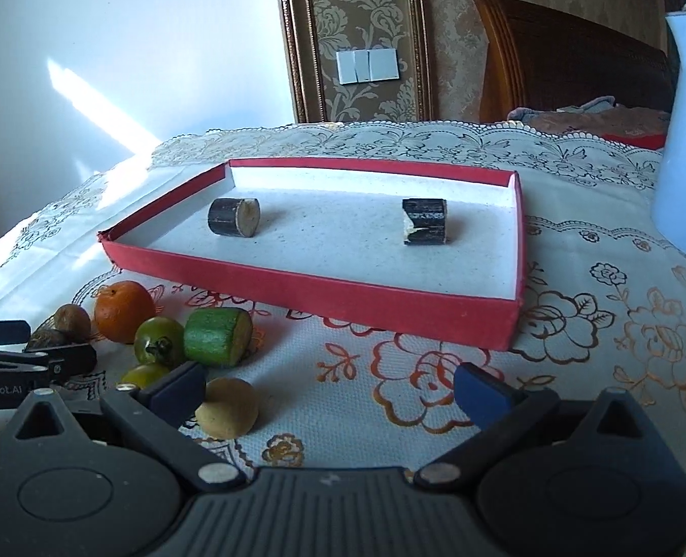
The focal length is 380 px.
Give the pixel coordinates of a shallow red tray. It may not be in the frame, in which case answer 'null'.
325,290
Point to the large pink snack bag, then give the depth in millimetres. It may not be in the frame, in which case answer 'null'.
null
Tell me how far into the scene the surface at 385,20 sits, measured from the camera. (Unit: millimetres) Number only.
830
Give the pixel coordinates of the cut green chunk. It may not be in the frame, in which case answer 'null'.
218,337
